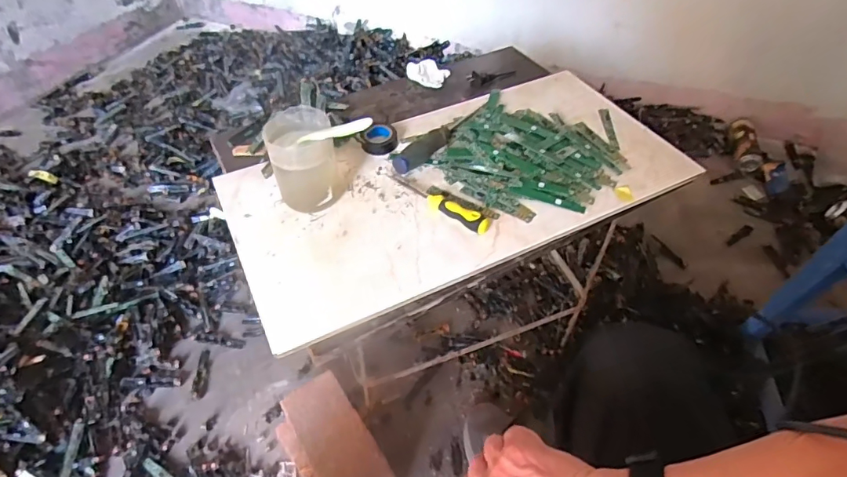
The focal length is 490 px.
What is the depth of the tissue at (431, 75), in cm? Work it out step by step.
Edge pixels: (407, 63), (444, 81)
Real size across the line of sight ≈ 7.0 cm
Apparent size = √((444 − 407)² + (81 − 63)²) = 41 px
Distance = focal length × real size ÷ apparent size = 490 × 7.0 ÷ 41 = 83.7 cm
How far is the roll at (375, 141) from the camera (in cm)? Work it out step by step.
Edge pixels: (357, 139), (398, 139)
Real size across the line of sight ≈ 5.8 cm
Apparent size = 398 − 357 = 41 px
Distance = focal length × real size ÷ apparent size = 490 × 5.8 ÷ 41 = 69.3 cm
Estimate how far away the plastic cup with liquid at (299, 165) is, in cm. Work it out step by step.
Edge pixels: (291, 106), (319, 210)
Real size across the line of sight ≈ 13.0 cm
Apparent size = √((319 − 291)² + (210 − 106)²) = 108 px
Distance = focal length × real size ÷ apparent size = 490 × 13.0 ÷ 108 = 59.0 cm
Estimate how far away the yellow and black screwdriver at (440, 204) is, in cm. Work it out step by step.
Edge pixels: (386, 172), (489, 228)
Real size across the line of sight ≈ 14.7 cm
Apparent size = √((489 − 386)² + (228 − 172)²) = 117 px
Distance = focal length × real size ÷ apparent size = 490 × 14.7 ÷ 117 = 61.6 cm
